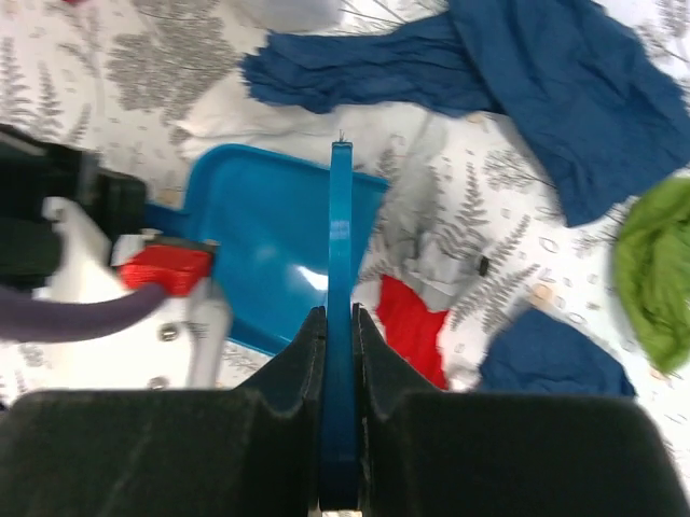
<question>Along the viewing direction, how far away is the spot at (331, 393)?</question>
<answer>9.4 cm</answer>
<question>Along the viewing direction, how far away is the paper scraps at pixel (410, 323)?</question>
<answer>25.9 cm</answer>
<question>Along the viewing direction, how far away is the thin blue brush at pixel (341, 237)?</question>
<answer>13.3 cm</answer>
<question>Along the viewing direction, how far away is the spot at (157, 155)?</question>
<answer>27.4 cm</answer>
<question>Along the viewing direction, how far away is the spot at (540, 313)?</question>
<answer>23.9 cm</answer>
<question>Along the viewing direction, how far away is the spot at (112, 420)?</question>
<answer>3.3 cm</answer>
<question>the spot at (565, 75) or the spot at (368, 210) nearer to camera</question>
<answer>the spot at (565, 75)</answer>
<question>Depth to the spot at (292, 151), please.</question>
<answer>25.4 cm</answer>
